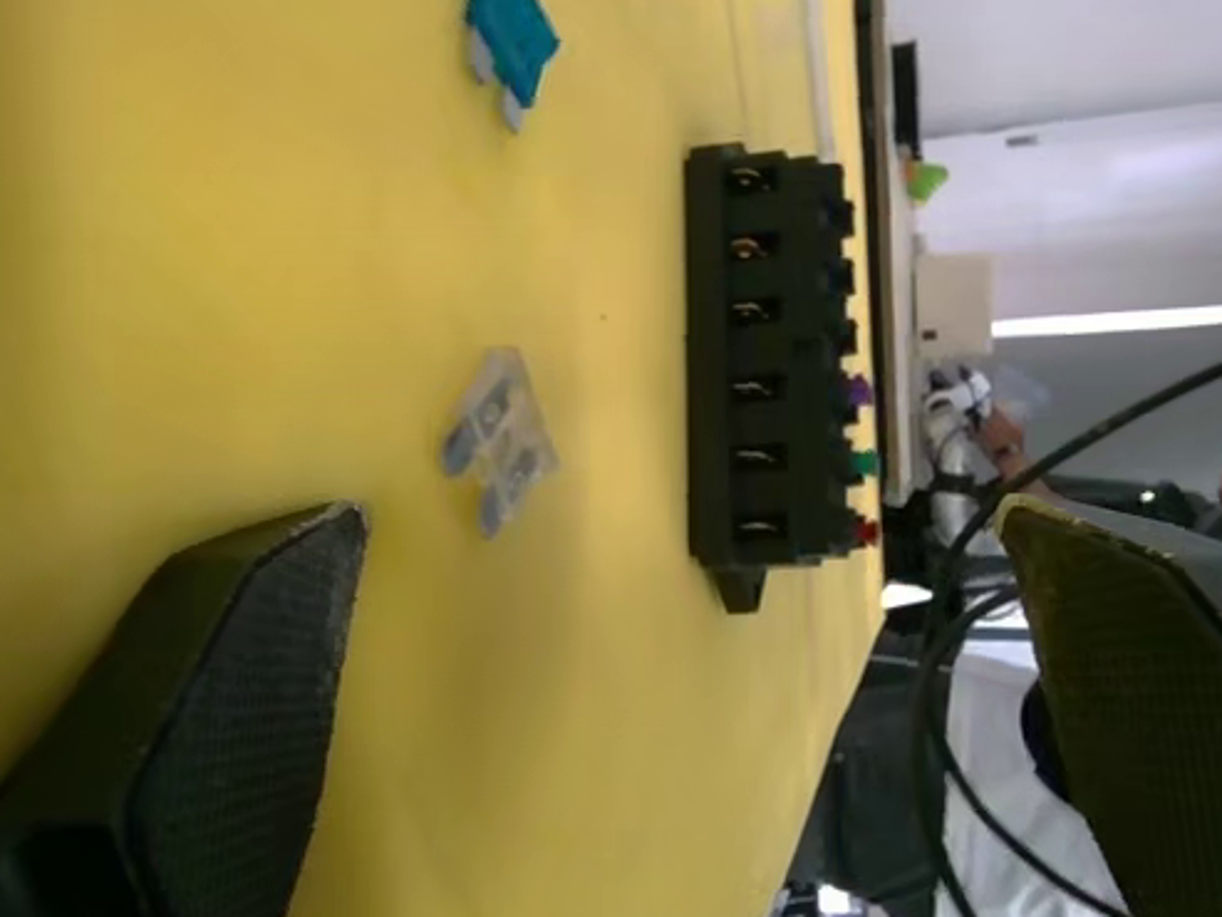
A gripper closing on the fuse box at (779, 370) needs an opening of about 3.7 centimetres.
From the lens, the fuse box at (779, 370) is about 21.2 centimetres away.
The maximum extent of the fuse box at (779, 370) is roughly 9.3 centimetres.
